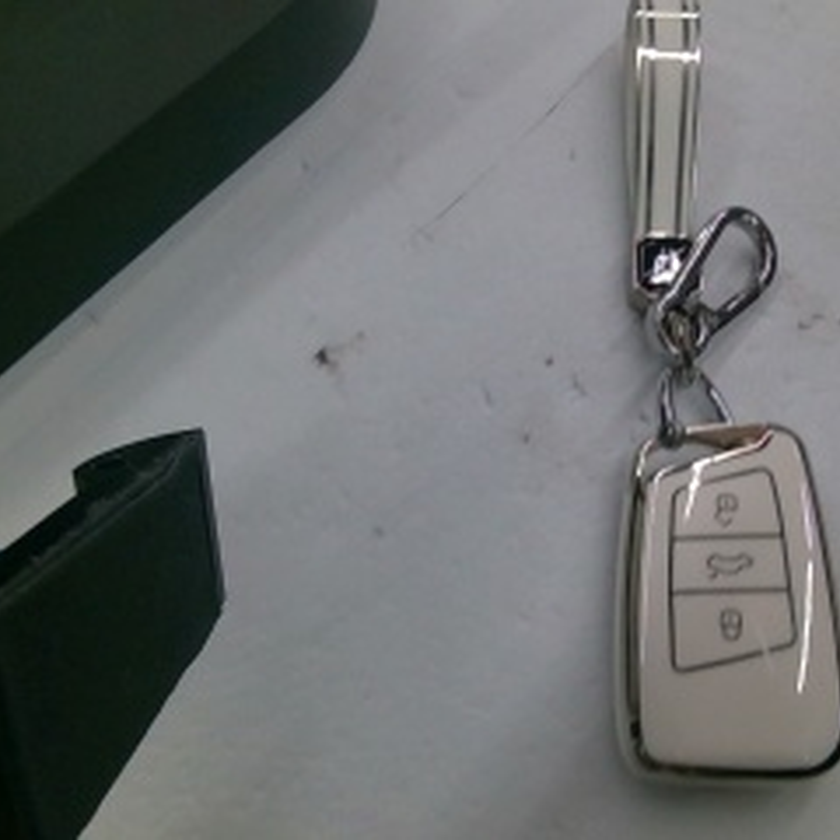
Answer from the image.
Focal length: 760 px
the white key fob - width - 4 cm
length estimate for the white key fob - 7 cm
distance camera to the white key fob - 13 cm
